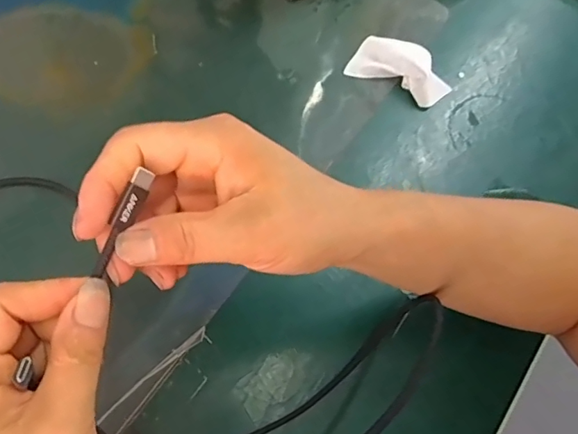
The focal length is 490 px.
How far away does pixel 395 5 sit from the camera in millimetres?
566

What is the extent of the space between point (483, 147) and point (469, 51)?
107 millimetres

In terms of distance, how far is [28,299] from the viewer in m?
0.183

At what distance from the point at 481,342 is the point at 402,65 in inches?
9.77

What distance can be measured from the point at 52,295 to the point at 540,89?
46.5 centimetres

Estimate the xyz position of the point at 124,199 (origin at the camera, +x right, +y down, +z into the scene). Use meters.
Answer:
(-0.066, -0.007, 0.190)

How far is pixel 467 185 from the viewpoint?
0.448m

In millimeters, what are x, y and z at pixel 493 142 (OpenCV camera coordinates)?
(177, -63, 466)

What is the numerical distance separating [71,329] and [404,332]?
0.263m

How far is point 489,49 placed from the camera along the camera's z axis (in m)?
0.511

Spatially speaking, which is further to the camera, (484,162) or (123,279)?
(484,162)

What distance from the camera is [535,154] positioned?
47.6 centimetres

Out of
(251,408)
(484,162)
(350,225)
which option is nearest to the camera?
(350,225)

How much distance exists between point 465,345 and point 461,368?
18 millimetres

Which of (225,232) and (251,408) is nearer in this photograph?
(225,232)

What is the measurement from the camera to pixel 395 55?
470 millimetres

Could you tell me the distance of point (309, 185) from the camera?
0.215m

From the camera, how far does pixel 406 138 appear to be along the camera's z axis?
0.453 metres

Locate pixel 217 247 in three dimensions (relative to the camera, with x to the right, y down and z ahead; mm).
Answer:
(-29, 12, 193)

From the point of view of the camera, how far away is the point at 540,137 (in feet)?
1.581

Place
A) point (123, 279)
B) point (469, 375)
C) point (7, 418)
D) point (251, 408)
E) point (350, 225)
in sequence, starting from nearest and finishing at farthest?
point (7, 418)
point (123, 279)
point (350, 225)
point (251, 408)
point (469, 375)

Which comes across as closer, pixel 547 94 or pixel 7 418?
pixel 7 418

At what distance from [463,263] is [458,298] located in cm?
4.0
